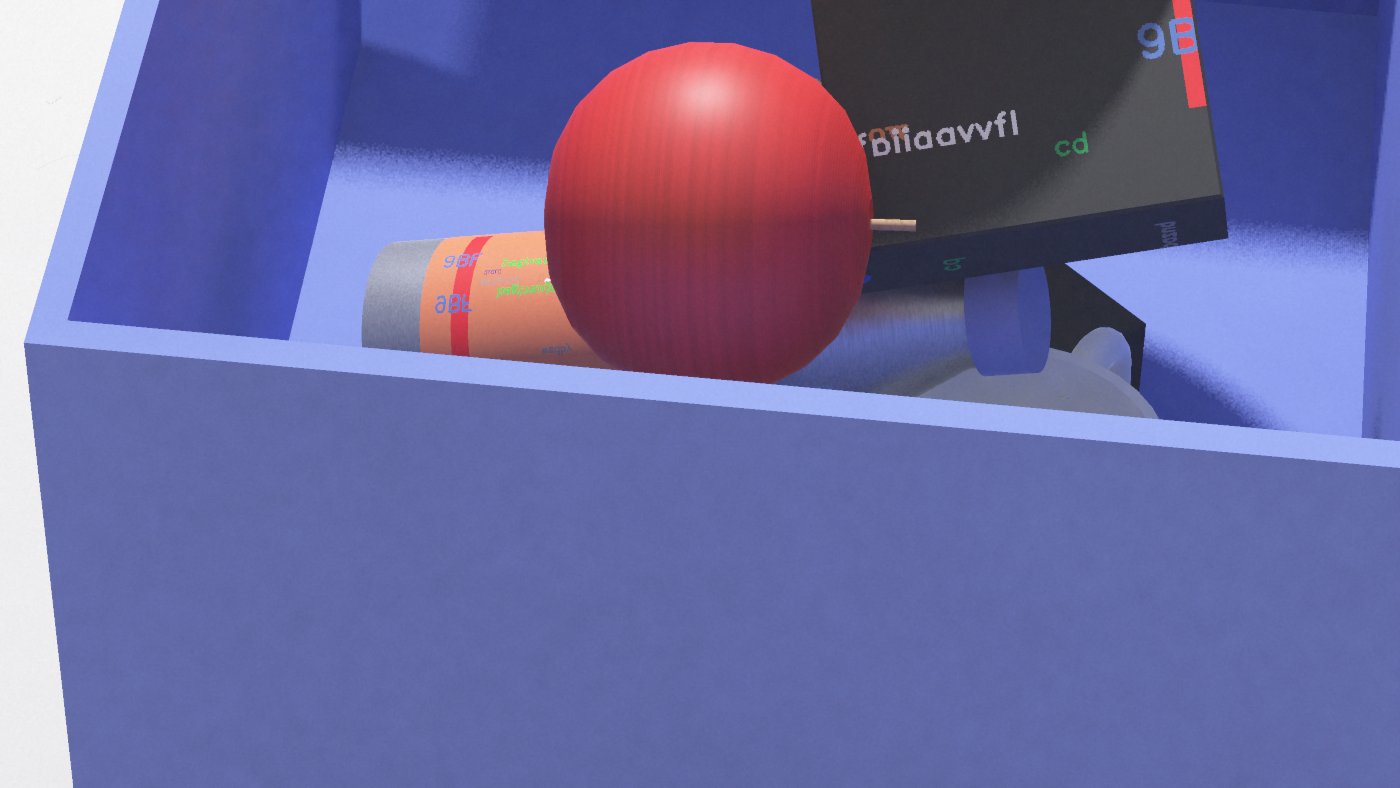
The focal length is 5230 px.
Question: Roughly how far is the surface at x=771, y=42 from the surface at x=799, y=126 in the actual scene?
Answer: Roughly 336 mm.

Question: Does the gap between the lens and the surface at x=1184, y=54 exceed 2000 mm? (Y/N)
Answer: N.

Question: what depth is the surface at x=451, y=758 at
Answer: Roughly 1160 mm.

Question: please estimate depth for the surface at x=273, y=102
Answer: Roughly 1330 mm.

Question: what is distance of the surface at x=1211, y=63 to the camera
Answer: Roughly 1475 mm.

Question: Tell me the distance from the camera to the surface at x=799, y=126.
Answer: Roughly 1145 mm.

